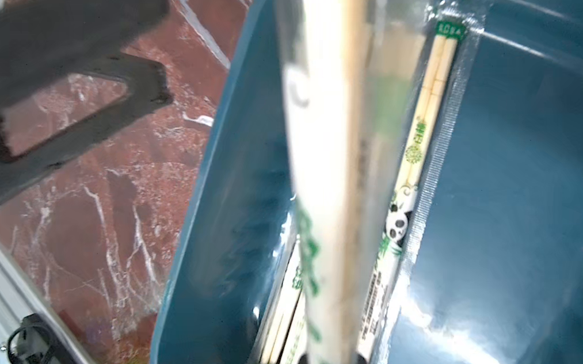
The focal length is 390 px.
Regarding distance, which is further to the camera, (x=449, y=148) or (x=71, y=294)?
(x=71, y=294)

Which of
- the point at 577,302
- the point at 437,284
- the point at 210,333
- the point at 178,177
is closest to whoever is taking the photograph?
the point at 577,302

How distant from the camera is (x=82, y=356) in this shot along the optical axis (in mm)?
375

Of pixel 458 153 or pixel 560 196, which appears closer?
pixel 560 196

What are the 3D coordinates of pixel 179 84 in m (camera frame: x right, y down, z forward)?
(-0.076, -0.063, 0.271)

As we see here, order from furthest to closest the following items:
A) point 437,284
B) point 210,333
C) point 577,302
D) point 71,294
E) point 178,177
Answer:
point 71,294
point 178,177
point 210,333
point 437,284
point 577,302

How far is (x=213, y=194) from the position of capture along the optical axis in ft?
0.604

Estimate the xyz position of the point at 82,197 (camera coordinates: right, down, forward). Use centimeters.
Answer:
(-17.3, 1.0, 34.8)

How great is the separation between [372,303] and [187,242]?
0.318 ft

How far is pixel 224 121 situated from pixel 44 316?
0.340 metres

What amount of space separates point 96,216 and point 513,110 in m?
0.318

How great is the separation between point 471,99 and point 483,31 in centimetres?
2.8

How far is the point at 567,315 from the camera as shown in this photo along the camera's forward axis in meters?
0.155

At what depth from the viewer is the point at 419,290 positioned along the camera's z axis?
0.630 feet

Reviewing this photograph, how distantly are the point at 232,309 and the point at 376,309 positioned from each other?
8.5 centimetres

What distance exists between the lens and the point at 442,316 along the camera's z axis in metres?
0.187

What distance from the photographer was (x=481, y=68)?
16.2cm

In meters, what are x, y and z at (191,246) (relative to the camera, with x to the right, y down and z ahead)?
(-0.046, 0.027, 0.190)

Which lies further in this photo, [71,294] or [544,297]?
[71,294]

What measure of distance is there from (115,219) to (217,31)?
0.549 ft

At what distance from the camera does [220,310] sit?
0.229 m

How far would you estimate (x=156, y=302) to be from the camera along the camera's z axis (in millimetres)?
310

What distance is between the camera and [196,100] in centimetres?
26.3
